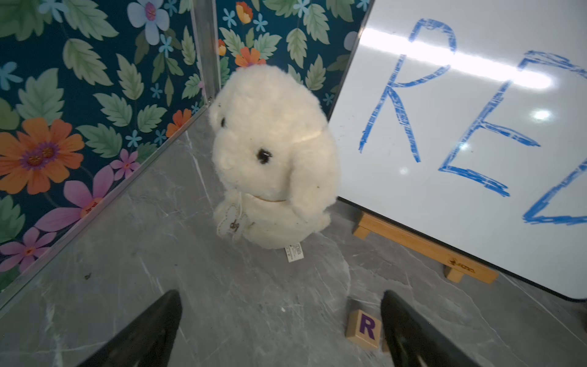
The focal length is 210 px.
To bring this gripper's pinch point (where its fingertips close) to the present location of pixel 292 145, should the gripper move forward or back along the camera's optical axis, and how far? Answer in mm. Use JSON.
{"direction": "forward", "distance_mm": 73}

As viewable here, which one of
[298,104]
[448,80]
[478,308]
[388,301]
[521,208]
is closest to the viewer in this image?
[388,301]

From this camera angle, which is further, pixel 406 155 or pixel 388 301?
pixel 406 155

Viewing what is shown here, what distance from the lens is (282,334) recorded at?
25.3 centimetres

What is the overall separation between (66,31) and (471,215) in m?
0.59

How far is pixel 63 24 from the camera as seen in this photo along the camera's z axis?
0.26 meters

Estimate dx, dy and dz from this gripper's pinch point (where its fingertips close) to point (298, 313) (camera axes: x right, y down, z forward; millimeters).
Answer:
(18, 108, 174)

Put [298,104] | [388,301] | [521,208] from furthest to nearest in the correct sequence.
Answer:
1. [521,208]
2. [298,104]
3. [388,301]

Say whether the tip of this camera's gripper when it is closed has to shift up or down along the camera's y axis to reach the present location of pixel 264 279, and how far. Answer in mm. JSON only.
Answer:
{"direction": "down", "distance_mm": 74}

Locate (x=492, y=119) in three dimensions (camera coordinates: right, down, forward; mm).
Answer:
(249, -73, 243)

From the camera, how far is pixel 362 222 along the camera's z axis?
309 millimetres

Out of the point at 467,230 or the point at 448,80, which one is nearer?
the point at 448,80

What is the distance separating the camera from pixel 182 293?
0.26 metres

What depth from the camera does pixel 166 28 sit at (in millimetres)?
390

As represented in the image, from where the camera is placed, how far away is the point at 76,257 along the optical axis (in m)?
0.27

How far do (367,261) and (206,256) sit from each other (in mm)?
246

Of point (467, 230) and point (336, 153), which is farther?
point (467, 230)

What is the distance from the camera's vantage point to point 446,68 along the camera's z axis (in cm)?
23.7

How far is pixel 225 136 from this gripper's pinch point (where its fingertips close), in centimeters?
13.5

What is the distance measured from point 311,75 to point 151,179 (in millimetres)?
384

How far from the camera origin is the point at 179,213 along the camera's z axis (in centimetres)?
33.0

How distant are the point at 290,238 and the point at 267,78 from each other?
7.55 inches

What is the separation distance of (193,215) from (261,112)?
23.0cm

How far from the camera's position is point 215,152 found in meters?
0.19

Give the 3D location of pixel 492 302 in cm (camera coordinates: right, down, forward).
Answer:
(32.5, 17.1, 31.9)

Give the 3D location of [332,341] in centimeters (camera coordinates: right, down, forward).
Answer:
(6.0, 18.4, 25.7)

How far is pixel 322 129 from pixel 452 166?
21.5cm
